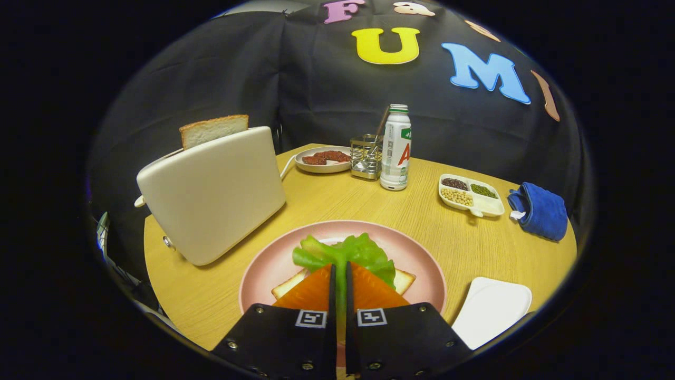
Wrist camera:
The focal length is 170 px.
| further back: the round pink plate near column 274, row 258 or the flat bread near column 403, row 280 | the round pink plate |
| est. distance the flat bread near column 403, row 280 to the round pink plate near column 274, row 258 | 15.0 cm |
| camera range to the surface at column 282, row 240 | 20.2 cm |
